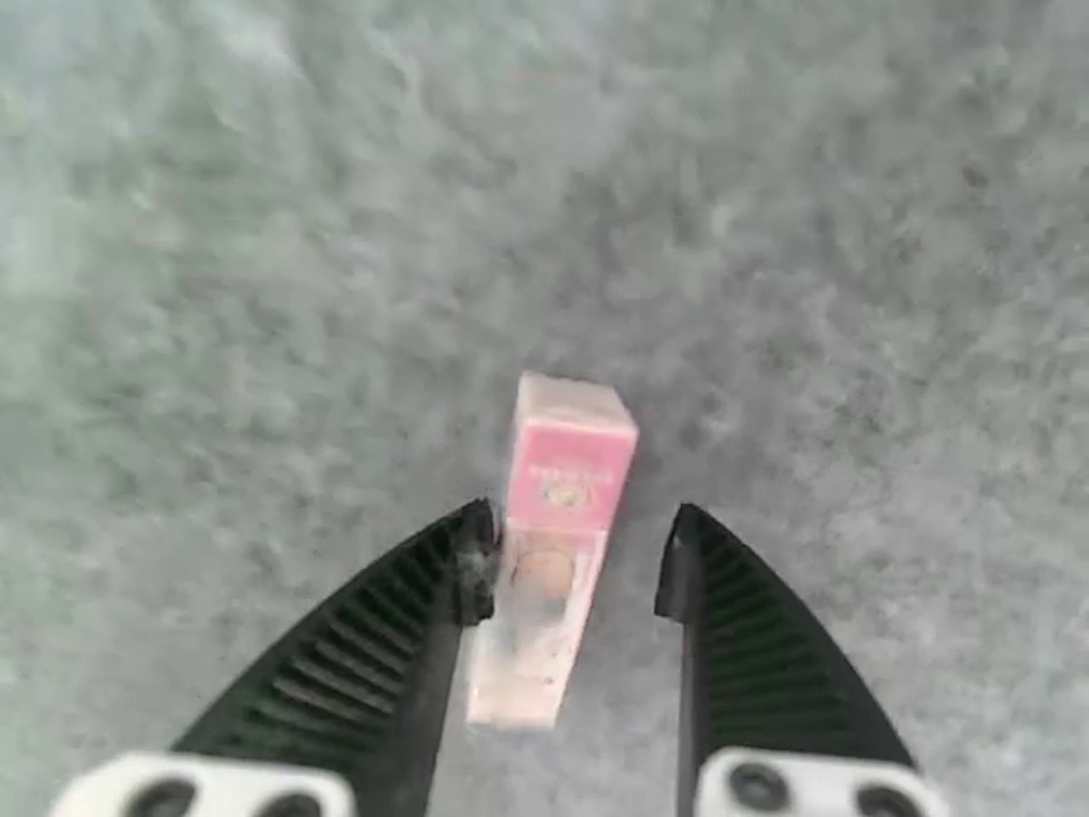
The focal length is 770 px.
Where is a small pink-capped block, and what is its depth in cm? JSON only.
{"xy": [570, 450], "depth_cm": 10.2}
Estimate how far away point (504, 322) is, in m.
0.12
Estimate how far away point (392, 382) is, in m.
0.12
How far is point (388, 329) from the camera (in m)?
0.12
